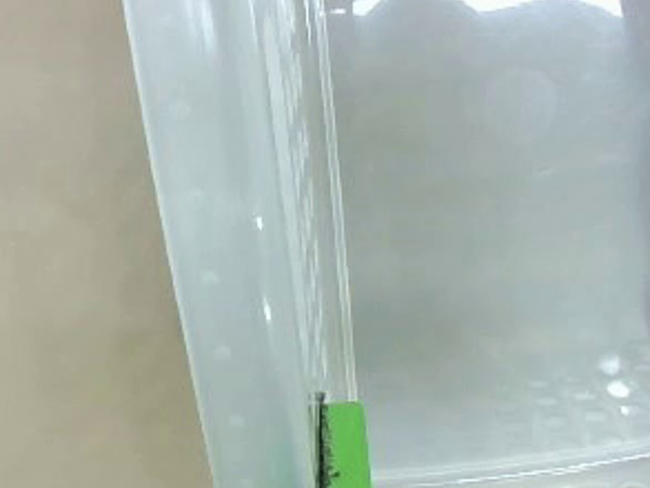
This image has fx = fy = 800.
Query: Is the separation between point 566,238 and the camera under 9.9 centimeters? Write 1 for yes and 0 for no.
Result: 0
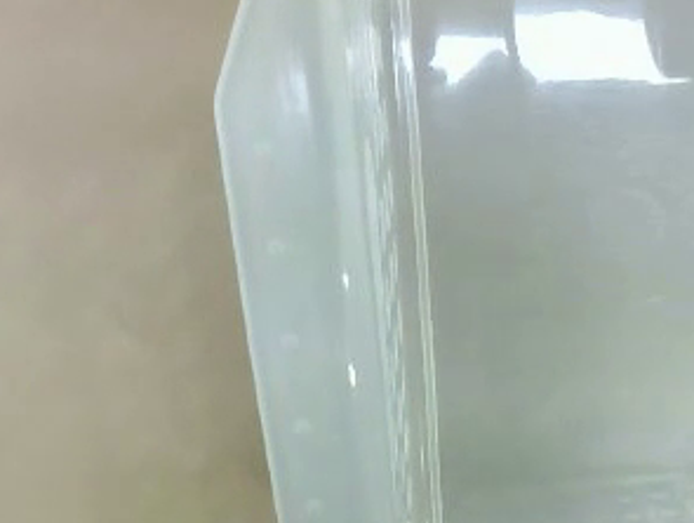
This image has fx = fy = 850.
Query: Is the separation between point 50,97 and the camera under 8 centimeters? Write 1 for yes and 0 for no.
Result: 0
